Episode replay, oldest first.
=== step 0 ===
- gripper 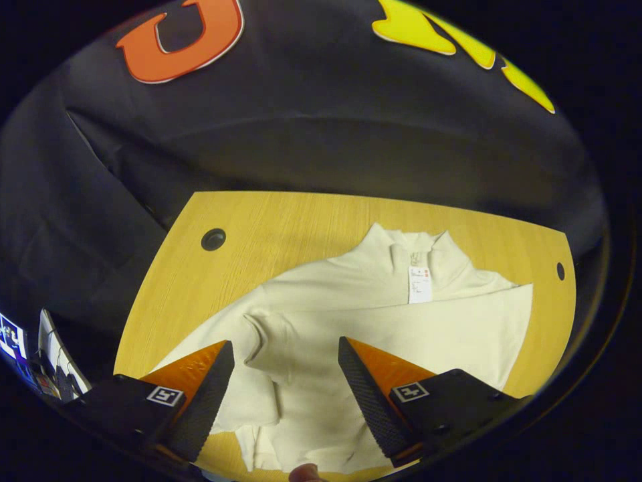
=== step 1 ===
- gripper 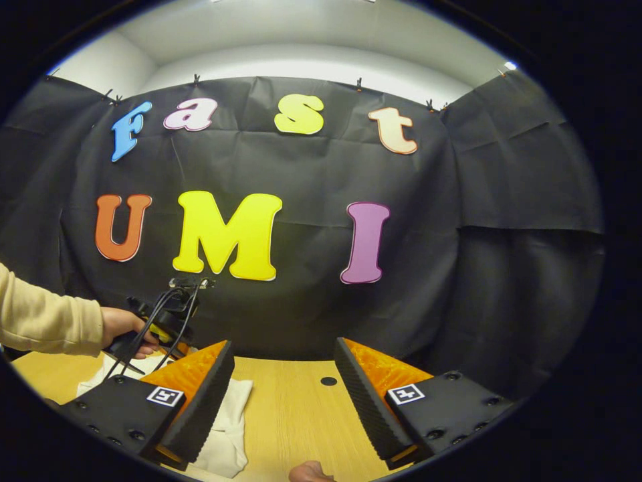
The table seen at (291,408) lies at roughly 40.5 cm from the camera.
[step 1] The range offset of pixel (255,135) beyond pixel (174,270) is 9.4 cm.
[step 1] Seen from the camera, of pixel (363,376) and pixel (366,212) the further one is pixel (366,212).
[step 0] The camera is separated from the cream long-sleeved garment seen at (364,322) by 27.1 cm.
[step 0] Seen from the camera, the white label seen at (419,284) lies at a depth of 29.7 cm.
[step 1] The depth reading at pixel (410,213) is 80.7 cm.
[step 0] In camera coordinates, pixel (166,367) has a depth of 7.6 cm.
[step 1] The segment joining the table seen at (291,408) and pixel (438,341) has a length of 67.7 cm.
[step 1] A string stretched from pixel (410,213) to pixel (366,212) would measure 19.6 cm.
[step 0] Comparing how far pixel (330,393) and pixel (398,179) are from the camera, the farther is pixel (398,179).
